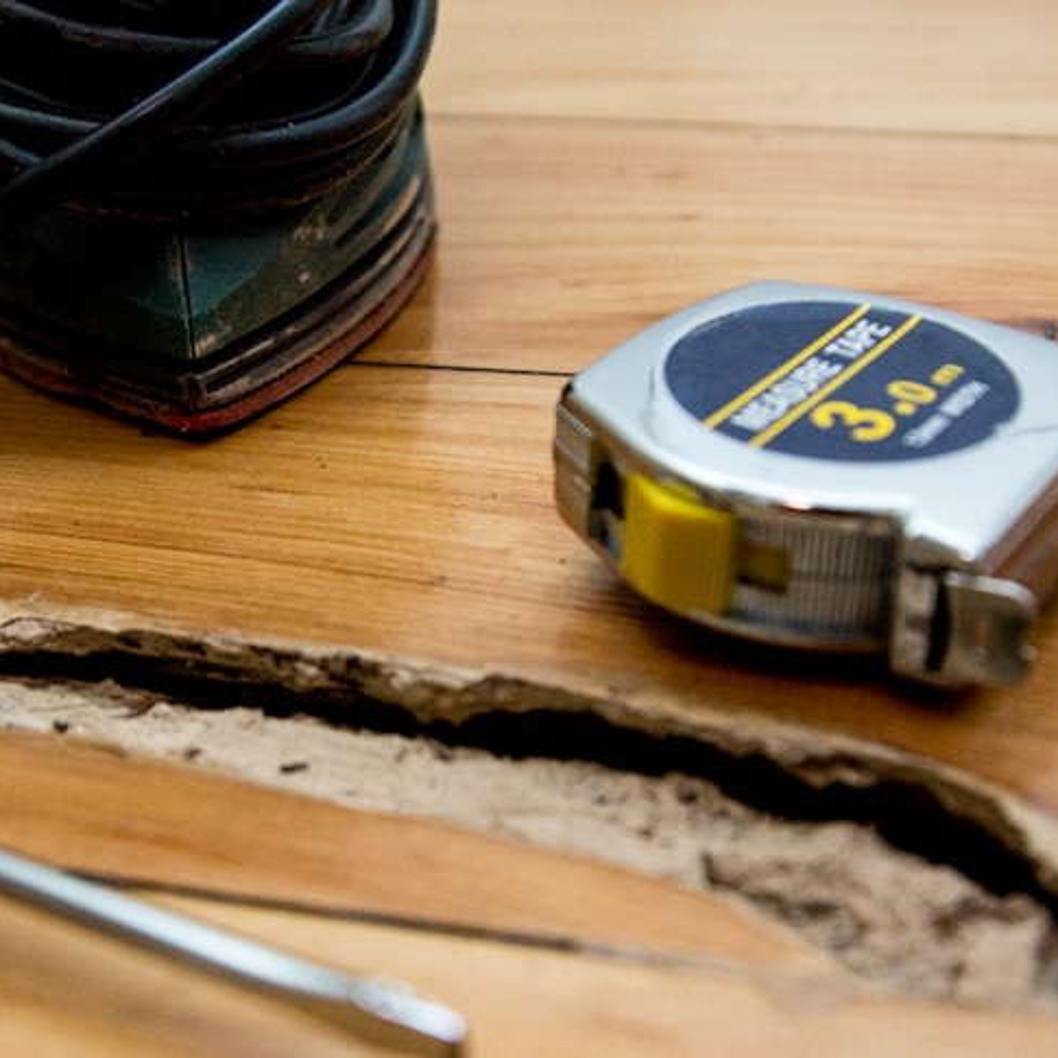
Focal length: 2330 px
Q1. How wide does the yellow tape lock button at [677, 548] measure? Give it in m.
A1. 0.013

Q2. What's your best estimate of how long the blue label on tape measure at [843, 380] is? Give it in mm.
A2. 42

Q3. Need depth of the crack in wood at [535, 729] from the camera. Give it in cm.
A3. 27.3

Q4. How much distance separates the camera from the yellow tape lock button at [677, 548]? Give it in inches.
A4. 10.3

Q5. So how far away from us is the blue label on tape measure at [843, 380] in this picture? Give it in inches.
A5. 10.9

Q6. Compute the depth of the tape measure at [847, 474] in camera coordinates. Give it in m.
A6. 0.259

